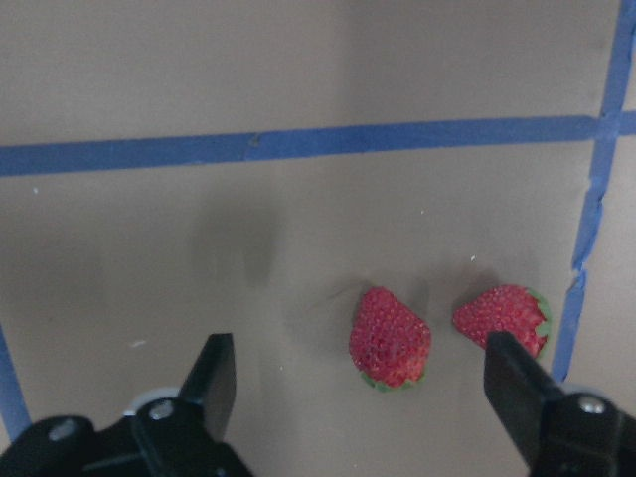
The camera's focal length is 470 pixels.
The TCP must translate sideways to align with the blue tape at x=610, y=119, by 100 millimetres right.
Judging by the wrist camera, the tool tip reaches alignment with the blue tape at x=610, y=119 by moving up.
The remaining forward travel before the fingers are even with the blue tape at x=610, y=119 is 42 millimetres.
